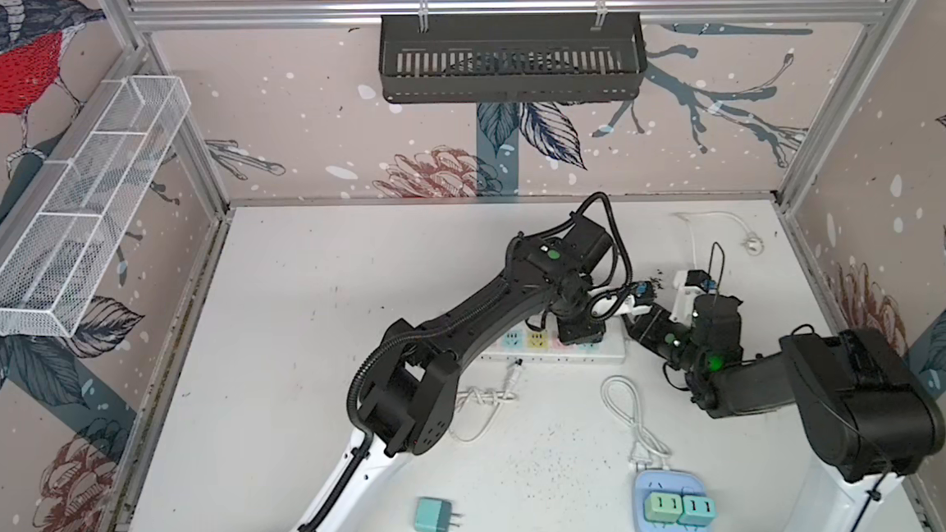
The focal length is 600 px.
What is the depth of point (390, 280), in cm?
110.2
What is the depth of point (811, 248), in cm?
119.6
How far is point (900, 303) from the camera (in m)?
0.943
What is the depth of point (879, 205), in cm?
97.0
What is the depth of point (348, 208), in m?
1.247
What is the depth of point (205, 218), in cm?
126.1
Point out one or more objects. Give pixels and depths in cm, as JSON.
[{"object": "teal charger", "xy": [432, 516], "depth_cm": 81.8}, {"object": "white wire mesh basket", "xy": [44, 291], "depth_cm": 70.9}]
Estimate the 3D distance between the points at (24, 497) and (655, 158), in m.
1.165
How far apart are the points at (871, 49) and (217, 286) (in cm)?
121.2
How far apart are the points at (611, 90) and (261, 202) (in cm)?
75.8
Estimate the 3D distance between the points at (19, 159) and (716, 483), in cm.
104.0
